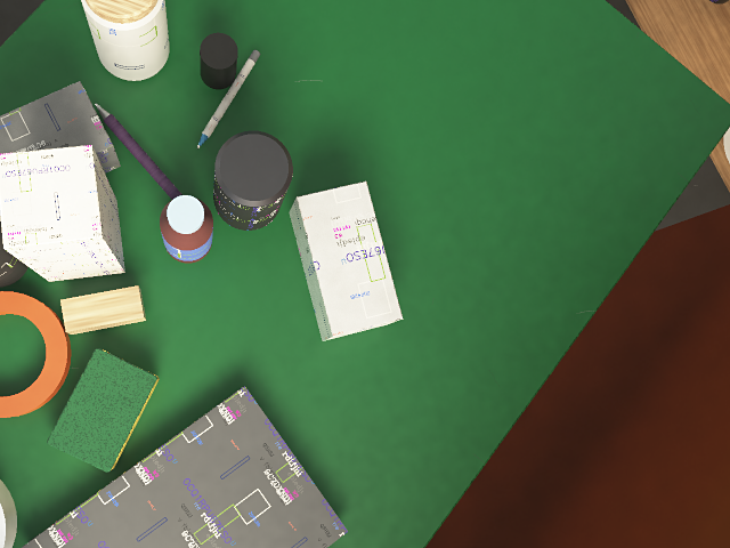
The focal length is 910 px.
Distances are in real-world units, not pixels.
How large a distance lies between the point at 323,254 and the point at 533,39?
343 millimetres

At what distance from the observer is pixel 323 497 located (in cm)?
82.6

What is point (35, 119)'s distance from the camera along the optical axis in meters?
0.781

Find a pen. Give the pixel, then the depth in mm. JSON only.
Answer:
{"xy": [229, 96], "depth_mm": 882}

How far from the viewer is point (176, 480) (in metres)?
0.805

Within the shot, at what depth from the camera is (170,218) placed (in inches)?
28.94

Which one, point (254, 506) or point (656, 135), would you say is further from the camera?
point (656, 135)

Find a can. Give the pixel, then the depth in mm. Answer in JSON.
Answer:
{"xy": [251, 179], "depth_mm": 759}

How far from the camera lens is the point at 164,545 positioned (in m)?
0.796

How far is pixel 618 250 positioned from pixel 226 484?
1.503 ft

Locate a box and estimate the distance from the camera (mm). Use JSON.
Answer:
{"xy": [345, 260], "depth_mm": 813}

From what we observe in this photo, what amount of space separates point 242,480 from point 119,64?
15.60 inches

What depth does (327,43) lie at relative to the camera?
3.001 feet

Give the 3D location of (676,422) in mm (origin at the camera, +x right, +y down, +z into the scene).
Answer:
(296, 141, 873)

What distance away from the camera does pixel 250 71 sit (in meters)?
0.897

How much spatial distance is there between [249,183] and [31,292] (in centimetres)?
24.4

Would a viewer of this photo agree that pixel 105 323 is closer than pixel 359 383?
Yes

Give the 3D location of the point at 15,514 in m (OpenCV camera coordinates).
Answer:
(-0.312, 0.214, 0.800)

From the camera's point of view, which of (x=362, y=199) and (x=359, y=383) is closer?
(x=362, y=199)

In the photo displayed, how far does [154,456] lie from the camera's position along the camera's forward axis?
0.804 metres
